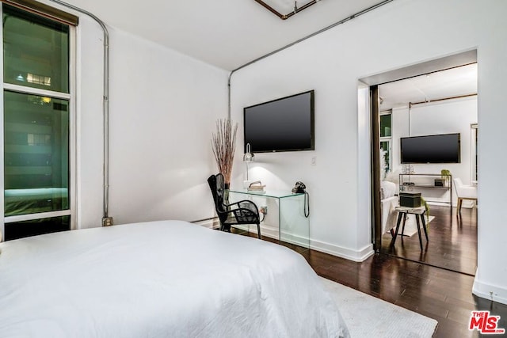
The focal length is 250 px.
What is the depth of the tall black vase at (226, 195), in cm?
376.9
